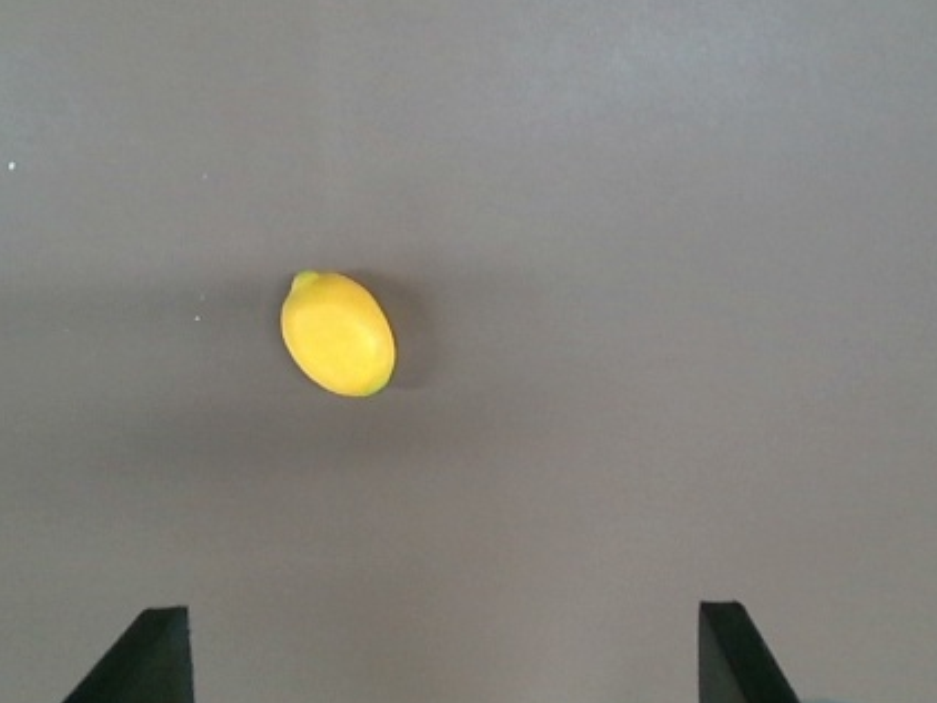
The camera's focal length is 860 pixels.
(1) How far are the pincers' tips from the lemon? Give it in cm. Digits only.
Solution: 39.2
